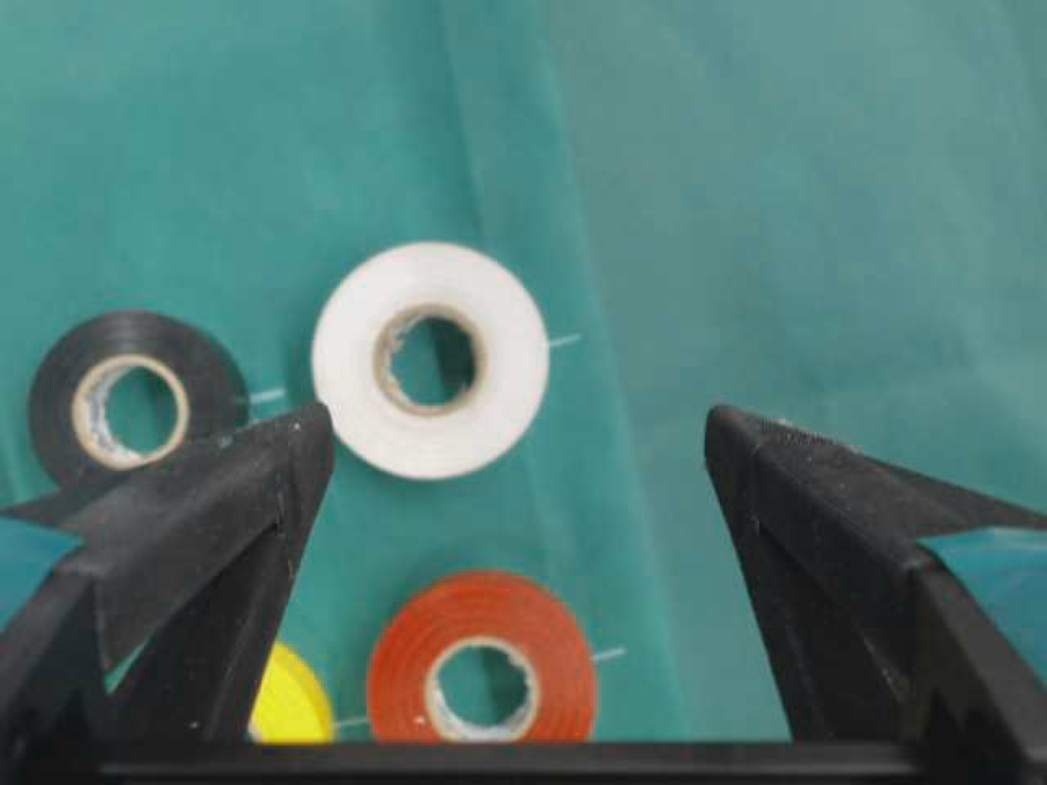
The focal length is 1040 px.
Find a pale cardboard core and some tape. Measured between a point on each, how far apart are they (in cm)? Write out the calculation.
Pale cardboard core: at (452, 728), depth ≈ 34.7 cm
Tape: at (404, 285), depth ≈ 34.6 cm
Offset in the image plane ≈ 14.9 cm
Depth offset = 34.7 - 34.6 = 0.1 cm
Total distance = √(offset in the image plane² + depth offset²) = √(14.9² + 0.1²) = 14.9 cm
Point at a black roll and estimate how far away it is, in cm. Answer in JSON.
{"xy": [175, 350], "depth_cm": 34.6}
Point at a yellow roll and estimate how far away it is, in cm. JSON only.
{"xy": [292, 712], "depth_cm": 34.4}
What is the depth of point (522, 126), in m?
0.368
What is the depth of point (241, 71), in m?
0.369
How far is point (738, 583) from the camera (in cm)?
36.9
